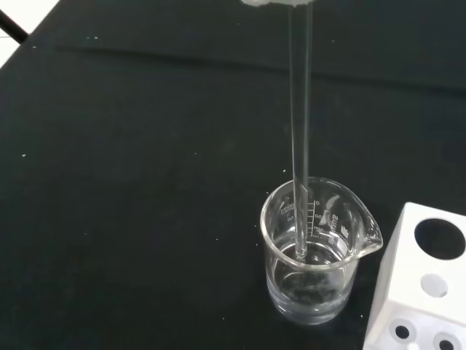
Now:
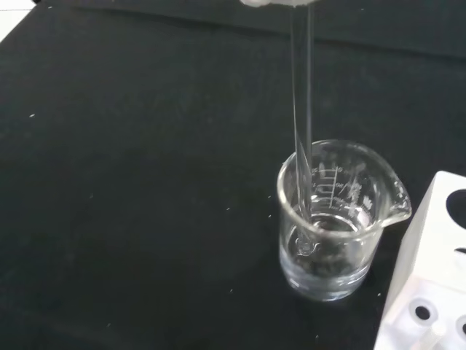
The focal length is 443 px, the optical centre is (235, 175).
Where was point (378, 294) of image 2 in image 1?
[361, 316]
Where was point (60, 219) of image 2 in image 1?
[55, 258]
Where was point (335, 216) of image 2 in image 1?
[317, 244]
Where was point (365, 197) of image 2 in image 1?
[342, 227]
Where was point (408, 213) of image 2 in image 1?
[380, 243]
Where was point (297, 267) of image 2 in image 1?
[283, 295]
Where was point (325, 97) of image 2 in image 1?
[303, 127]
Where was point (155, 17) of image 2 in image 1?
[139, 55]
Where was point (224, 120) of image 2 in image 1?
[209, 153]
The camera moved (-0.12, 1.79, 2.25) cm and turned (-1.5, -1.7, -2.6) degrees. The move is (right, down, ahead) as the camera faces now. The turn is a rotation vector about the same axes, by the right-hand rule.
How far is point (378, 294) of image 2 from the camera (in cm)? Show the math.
Match in image 1: (361, 316)
Lens distortion: small
Without the rotation = (361, 316) rotated by (1.5, 1.7, 2.6) degrees = (368, 310)
Shift in y = 310 - 294 = 16 px
Pixels from centre = 310 - 175 = 135 px
Depth = (focal length * move down - pixels from centre * move ahead) / shift = (443 * 1.79 - 135 * 2.25) / 16 = (792.97 - 303.75) / 16 = 489.22 / 16 = 30.6 cm
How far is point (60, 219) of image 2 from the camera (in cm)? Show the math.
Match in image 1: (55, 258)
Lens distortion: small
Without the rotation = (55, 258) rotated by (1.5, 1.7, 2.6) degrees = (68, 237)
Shift in y = 237 - 219 = 18 px
Pixels from centre = 237 - 175 = 62 px
Depth = (focal length * move down - pixels from centre * move ahead) / shift = (443 * 1.79 - 62 * 2.25) / 18 = (792.97 - 139.5) / 18 = 653.47 / 18 = 36.3 cm
